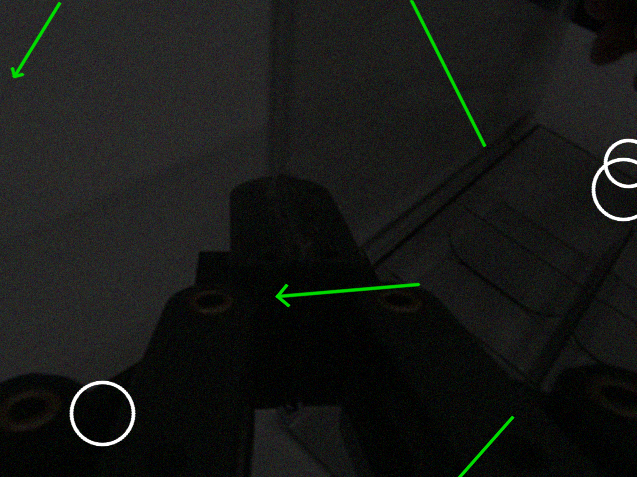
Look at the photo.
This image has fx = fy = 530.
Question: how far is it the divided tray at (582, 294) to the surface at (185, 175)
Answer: It comes to 17.8 centimeters.

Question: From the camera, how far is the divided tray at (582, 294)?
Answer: I'd say 23.3 centimeters.

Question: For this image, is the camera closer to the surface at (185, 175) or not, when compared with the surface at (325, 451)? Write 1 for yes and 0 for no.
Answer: 0

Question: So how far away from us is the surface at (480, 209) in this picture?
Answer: Maybe 28.2 centimeters.

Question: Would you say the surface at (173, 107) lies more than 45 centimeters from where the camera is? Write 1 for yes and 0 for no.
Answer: 0

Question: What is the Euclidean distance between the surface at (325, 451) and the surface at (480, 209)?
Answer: Roughly 16.2 centimeters in a straight line.

